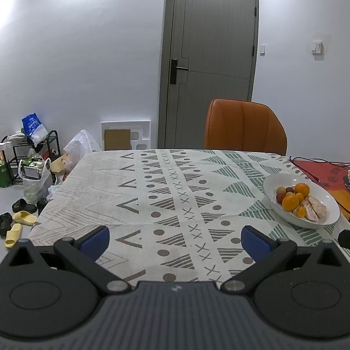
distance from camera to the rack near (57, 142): 1.69 m
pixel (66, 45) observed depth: 1.30 m
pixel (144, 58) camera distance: 1.50 m
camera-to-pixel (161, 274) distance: 0.25 m
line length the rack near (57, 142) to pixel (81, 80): 0.64 m
